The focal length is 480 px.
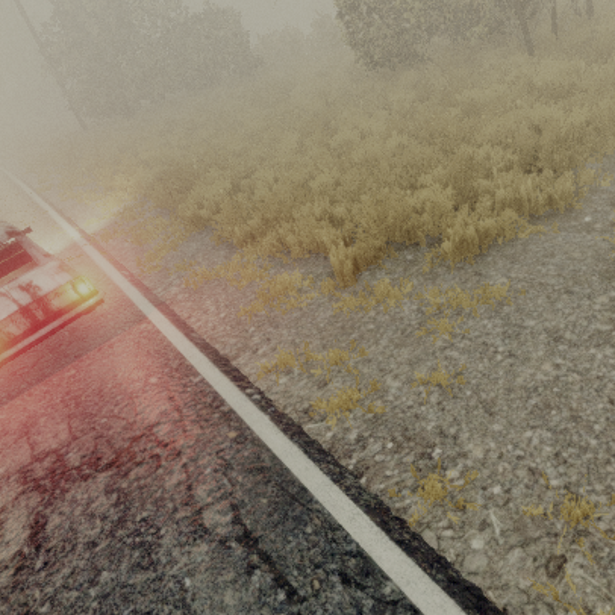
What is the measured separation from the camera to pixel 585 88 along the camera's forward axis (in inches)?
330

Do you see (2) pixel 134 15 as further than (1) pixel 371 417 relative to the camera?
Yes

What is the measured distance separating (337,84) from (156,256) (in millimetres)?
9242

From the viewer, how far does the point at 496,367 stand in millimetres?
3965

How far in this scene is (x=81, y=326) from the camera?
716 cm

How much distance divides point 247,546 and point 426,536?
3.91 feet

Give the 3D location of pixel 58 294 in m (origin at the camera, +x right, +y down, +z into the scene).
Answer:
(-2.94, -0.11, 6.08)

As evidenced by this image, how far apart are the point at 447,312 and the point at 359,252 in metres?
1.61

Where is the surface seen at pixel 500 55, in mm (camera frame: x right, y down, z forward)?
(4847, -6198, 12407)

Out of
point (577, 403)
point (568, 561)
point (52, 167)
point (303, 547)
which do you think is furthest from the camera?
point (52, 167)

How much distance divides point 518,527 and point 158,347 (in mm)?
4495

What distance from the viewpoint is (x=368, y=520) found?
3.04 meters

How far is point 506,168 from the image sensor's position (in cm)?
717

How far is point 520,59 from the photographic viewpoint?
35.1 feet

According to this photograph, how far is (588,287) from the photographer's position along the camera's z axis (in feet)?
14.4

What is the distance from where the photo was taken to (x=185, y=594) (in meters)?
2.99

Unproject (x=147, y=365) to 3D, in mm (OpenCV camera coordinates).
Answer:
(-1800, 694, 5641)

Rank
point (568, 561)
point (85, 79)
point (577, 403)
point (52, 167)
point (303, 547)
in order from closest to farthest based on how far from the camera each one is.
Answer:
point (568, 561) → point (303, 547) → point (577, 403) → point (52, 167) → point (85, 79)

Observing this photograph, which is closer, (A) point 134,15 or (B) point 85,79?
(A) point 134,15

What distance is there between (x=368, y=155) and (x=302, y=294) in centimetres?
370

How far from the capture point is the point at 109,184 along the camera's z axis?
15.4 metres

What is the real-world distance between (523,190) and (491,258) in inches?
50.1

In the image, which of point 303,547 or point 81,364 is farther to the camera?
point 81,364
